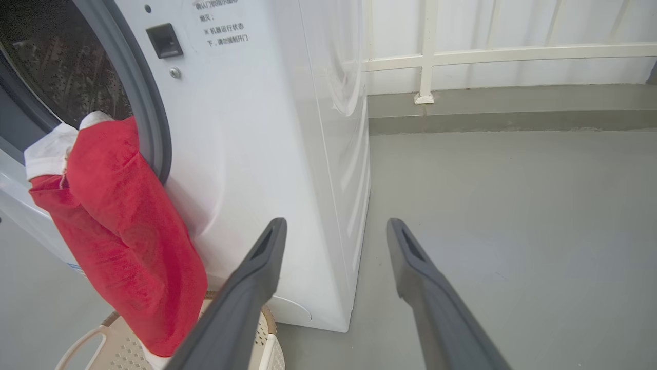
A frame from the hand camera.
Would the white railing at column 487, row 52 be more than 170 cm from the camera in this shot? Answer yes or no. No.
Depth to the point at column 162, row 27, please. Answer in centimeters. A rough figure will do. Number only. 17
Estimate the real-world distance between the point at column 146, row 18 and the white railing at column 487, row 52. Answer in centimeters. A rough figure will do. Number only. 96
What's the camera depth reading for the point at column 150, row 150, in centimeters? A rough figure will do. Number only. 25
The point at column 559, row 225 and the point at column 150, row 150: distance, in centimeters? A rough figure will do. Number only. 74
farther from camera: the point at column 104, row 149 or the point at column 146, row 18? point at column 104, row 149
